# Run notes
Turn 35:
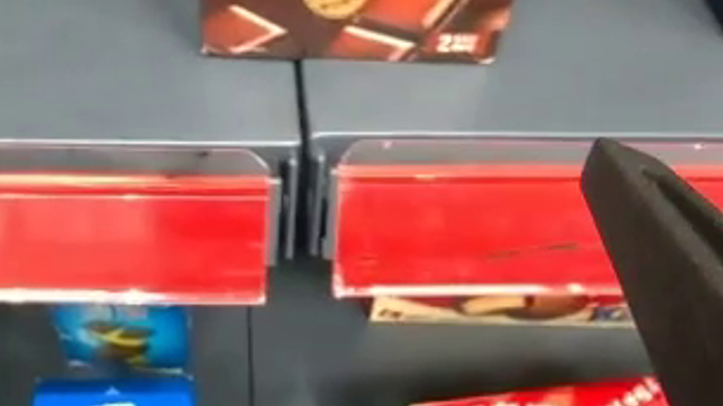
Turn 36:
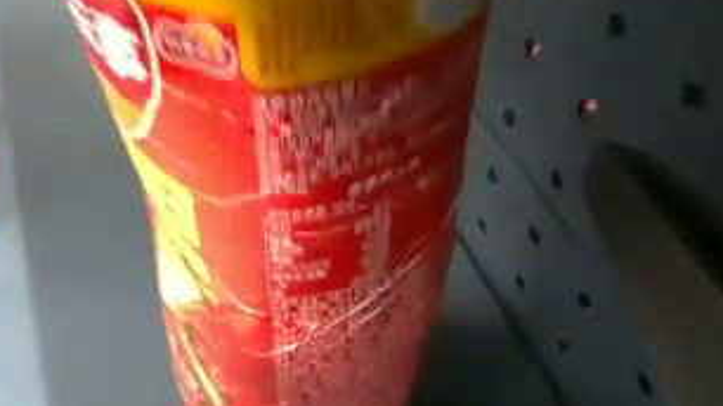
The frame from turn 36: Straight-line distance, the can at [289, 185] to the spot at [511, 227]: 0.164 m.
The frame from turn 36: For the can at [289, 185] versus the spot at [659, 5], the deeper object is the spot at [659, 5].
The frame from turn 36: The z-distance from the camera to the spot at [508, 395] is 0.266 m.
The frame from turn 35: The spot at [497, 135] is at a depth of 0.229 m.
